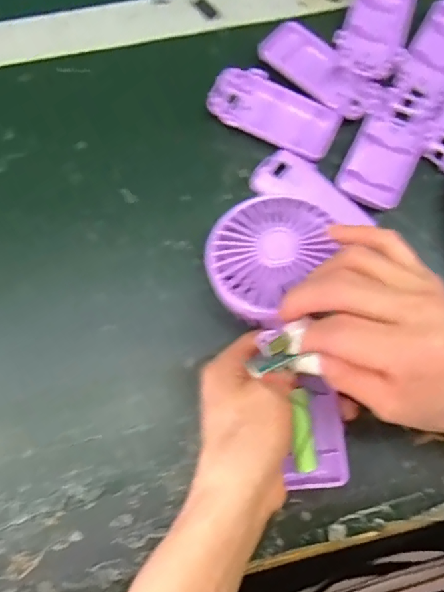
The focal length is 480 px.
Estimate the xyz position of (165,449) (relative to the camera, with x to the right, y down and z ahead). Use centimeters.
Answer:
(-3.8, 10.3, 32.3)

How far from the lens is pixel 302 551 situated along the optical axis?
0.31m

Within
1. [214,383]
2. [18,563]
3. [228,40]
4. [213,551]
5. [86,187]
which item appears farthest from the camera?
[228,40]

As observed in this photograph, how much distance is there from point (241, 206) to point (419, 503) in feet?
0.76

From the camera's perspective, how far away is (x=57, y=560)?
12.06 inches

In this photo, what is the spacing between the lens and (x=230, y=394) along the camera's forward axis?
0.862ft

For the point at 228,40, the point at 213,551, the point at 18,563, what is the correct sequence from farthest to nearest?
the point at 228,40, the point at 18,563, the point at 213,551

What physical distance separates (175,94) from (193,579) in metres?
0.34

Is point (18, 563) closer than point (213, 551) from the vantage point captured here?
No

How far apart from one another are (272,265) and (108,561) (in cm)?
21.4

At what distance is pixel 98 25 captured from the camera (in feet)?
1.27

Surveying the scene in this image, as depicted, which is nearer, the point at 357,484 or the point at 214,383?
the point at 214,383

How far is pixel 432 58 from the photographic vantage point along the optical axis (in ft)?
1.32

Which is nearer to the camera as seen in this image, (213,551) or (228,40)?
(213,551)

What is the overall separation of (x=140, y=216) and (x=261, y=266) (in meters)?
0.11

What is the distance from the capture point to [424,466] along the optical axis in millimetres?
332

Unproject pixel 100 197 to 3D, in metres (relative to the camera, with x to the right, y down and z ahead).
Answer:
(-0.090, -0.072, 0.356)

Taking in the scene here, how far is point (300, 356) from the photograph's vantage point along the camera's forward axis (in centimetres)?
25.2

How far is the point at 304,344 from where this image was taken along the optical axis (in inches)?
9.70

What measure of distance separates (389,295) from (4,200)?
27.6 centimetres

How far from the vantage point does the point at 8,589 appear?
0.30m

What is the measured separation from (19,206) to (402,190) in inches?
11.08

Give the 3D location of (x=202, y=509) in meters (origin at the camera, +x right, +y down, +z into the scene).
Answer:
(-0.010, 0.106, 0.239)
